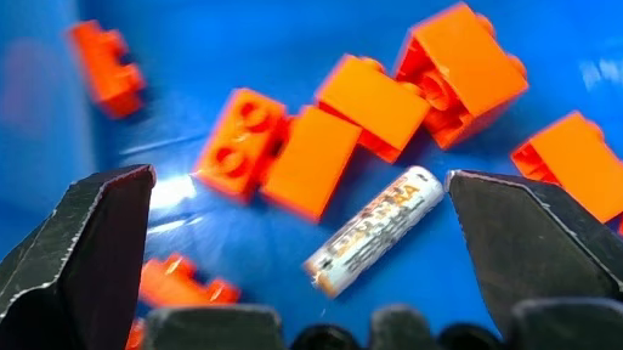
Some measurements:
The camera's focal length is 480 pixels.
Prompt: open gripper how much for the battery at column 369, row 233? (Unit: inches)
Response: Roughly 0.5 in.

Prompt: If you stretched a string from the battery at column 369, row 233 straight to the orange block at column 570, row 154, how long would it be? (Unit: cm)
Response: Roughly 6.4 cm.

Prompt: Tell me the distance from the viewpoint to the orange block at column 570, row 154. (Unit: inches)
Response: Roughly 5.5 in.

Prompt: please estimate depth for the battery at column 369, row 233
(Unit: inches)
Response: Roughly 5.3 in.

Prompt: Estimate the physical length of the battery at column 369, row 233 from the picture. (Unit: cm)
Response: Roughly 4.7 cm.

